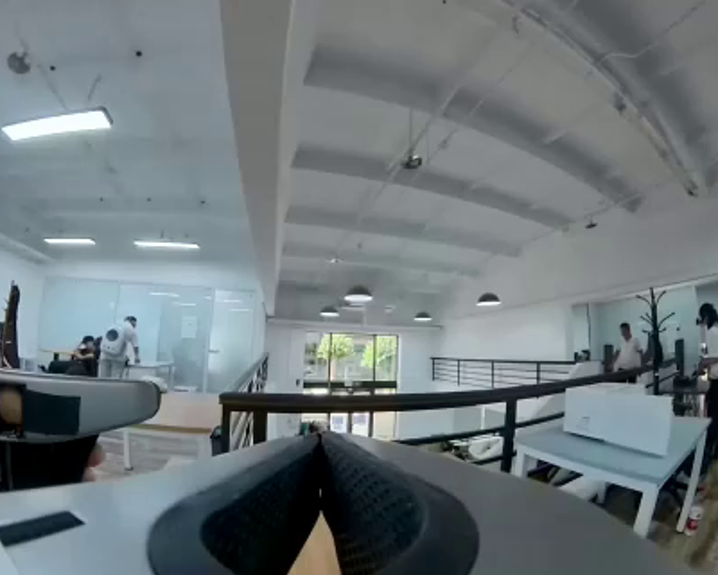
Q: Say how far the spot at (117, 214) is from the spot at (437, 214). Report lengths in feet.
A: ~19.8 ft
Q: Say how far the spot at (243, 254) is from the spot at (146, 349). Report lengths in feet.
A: ~9.3 ft
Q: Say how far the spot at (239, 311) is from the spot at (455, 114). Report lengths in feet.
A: ~16.2 ft
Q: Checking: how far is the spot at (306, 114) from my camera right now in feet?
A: ~9.0 ft
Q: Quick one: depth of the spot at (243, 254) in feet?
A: ~17.5 ft
